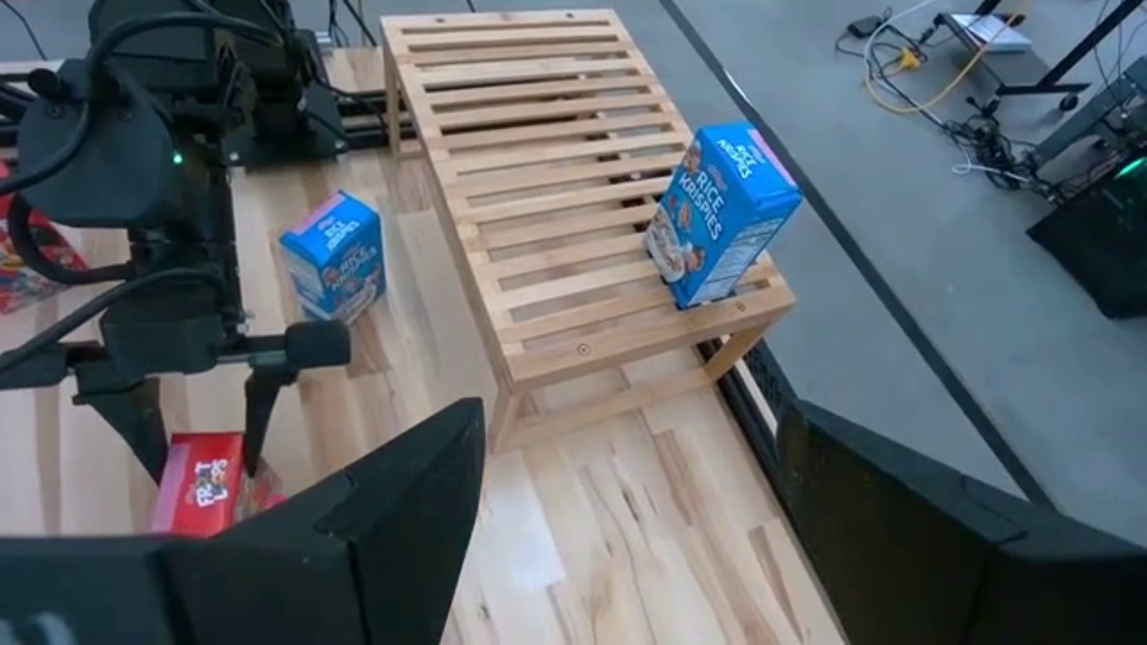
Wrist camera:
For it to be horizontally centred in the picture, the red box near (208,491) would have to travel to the right.
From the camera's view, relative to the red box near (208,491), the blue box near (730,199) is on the right.
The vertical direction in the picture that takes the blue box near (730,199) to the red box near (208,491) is down.
